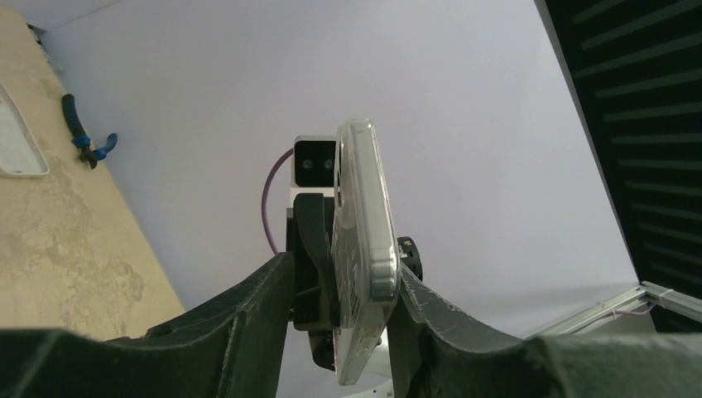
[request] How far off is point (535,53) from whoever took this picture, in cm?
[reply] approx. 76.5 centimeters
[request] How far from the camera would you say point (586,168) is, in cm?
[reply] approx. 79.7 centimeters
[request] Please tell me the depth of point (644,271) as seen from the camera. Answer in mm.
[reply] approx. 2613 millimeters
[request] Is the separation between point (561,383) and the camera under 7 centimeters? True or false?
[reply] true
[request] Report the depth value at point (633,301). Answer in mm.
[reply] approx. 820 millimeters
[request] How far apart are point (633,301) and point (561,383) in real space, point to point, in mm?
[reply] approx. 1032 millimeters
